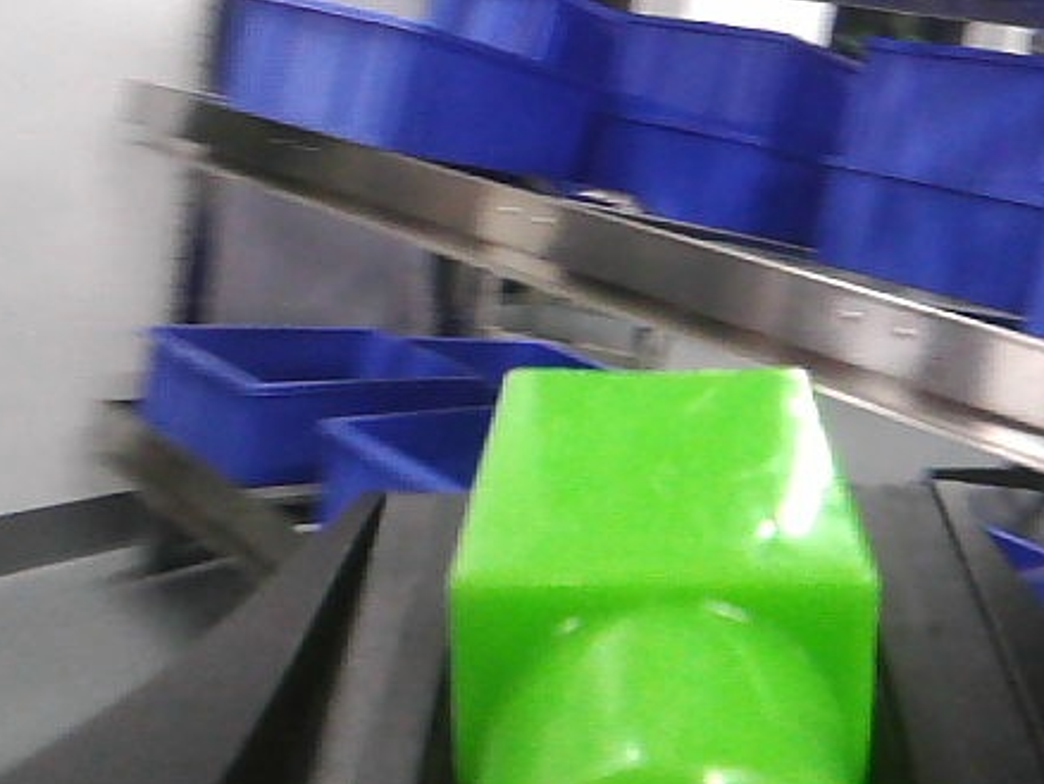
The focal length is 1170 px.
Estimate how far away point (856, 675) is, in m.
0.09
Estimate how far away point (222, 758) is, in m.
0.07
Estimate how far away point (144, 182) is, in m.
2.13
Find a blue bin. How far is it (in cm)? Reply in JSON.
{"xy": [239, 396], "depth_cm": 184.6}
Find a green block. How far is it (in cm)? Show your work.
Location: (668, 587)
Endpoints: (451, 612), (875, 612)
Span in the image = 875 − 451 = 424 px
Physical span ≈ 3.1 cm
Depth = focal length × physical span / span in the image = 1170 × 3.1 / 424 = 8.6 cm
